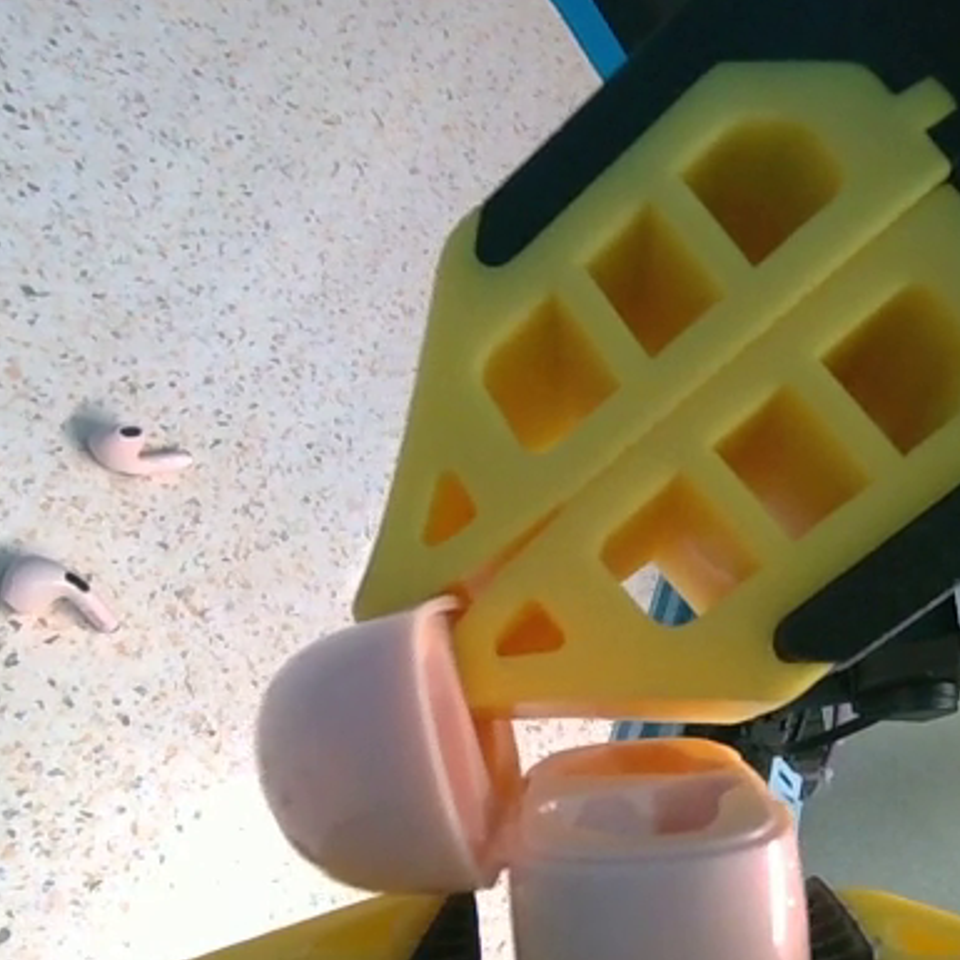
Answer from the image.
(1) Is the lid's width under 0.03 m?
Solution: yes
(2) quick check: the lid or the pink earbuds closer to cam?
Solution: the lid
